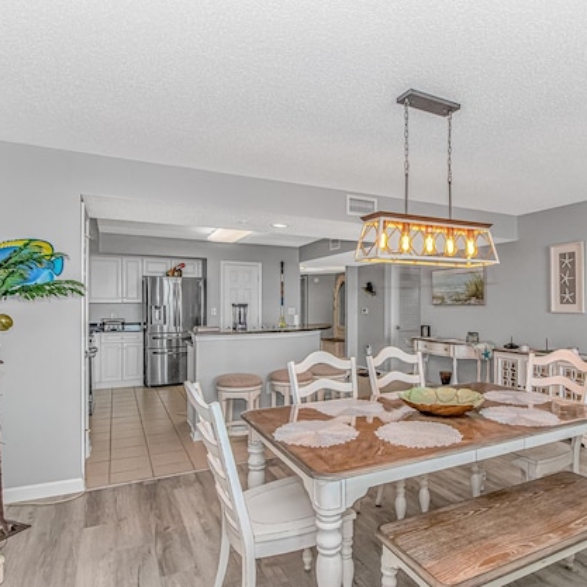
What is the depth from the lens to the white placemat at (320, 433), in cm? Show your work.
Edge pixels: (272, 434), (358, 433)
Physical size across the view ≈ 39.0 cm
Size in the image = √((358 − 272)² + (434 − 433)²) = 86 px
Focal length ≈ 450 px
Depth = focal length × physical size / size in the image = 450 × 39.0 / 86 = 204.1 cm
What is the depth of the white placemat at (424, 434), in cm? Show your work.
Edge pixels: (375, 434), (462, 434)
Physical size across the view ≈ 39.2 cm
Size in the image = 462 − 375 = 87 px
Depth = focal length × physical size / size in the image = 450 × 39.2 / 87 = 202.8 cm
